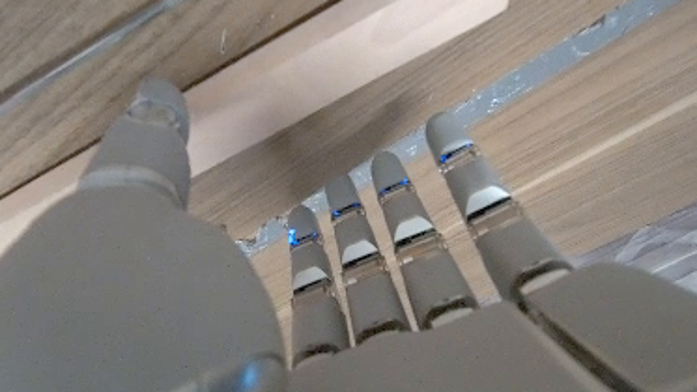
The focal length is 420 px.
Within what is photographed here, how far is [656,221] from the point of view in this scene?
421mm

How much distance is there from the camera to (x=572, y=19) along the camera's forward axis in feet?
0.67

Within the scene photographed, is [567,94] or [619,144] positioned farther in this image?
[619,144]

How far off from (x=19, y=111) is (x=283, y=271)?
0.17 meters

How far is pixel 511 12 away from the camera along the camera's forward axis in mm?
190

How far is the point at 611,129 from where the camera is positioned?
0.28 metres

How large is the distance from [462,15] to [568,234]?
27.9 cm

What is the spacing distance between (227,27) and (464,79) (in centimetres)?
11.3

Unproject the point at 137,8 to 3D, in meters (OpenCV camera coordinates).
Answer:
(-0.070, -0.056, 0.135)

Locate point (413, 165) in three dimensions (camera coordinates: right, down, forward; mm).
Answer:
(35, -15, 240)

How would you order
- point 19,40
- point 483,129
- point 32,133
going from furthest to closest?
point 483,129
point 32,133
point 19,40

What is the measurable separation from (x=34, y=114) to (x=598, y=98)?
0.28 meters

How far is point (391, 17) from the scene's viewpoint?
0.15 metres

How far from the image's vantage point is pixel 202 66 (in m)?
0.16

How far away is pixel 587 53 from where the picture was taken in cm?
22.3

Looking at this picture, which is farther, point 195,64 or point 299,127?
point 299,127

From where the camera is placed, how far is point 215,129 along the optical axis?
0.16 metres

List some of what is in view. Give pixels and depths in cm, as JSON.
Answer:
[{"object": "metal rod", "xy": [98, 42], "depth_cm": 13.6}]
